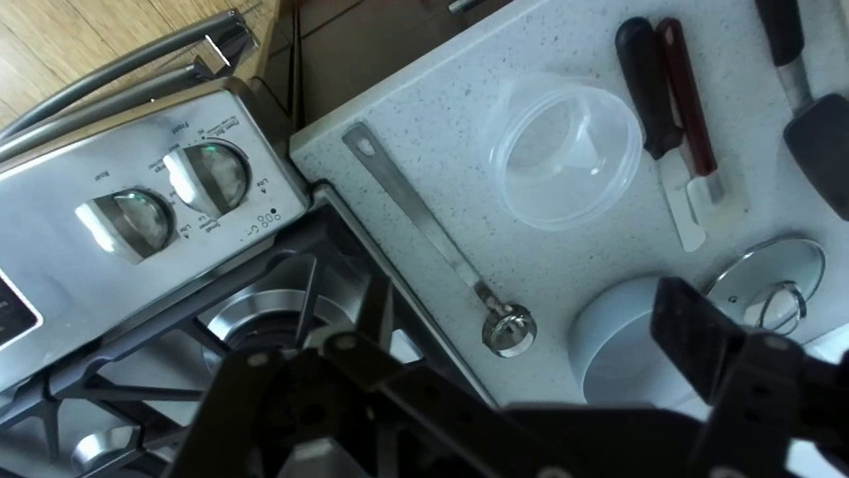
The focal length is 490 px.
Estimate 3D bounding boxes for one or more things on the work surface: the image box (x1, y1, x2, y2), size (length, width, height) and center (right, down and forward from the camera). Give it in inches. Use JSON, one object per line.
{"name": "clear plastic container", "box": [484, 74, 643, 230], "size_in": [4.4, 4.3, 3.0], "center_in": [3.9, -2.9, 15.1]}
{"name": "metal ladle", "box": [342, 122, 537, 358], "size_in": [10.7, 2.0, 1.8], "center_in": [0.7, 0.6, 17.3]}

